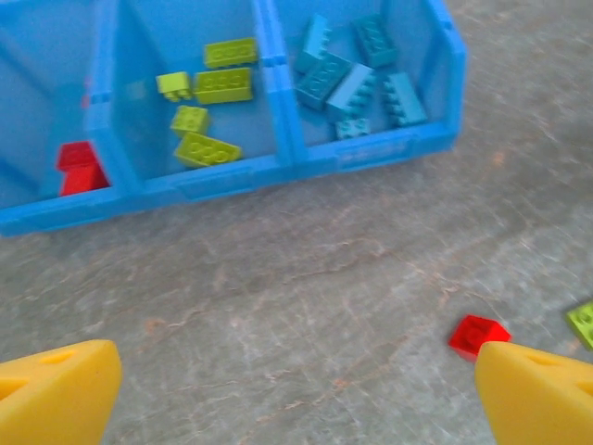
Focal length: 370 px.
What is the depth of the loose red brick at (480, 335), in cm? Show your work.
Physical size ≈ 4.0 cm
Opposite edges: (460, 355), (495, 321)
Size in the image = √((495 - 460)² + (355 - 321)²) = 49 px
Depth = focal length × physical size / size in the image = 370 × 4.0 / 49 = 30.2 cm
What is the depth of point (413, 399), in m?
0.294
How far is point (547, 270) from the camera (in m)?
0.322
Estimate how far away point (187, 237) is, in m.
0.374
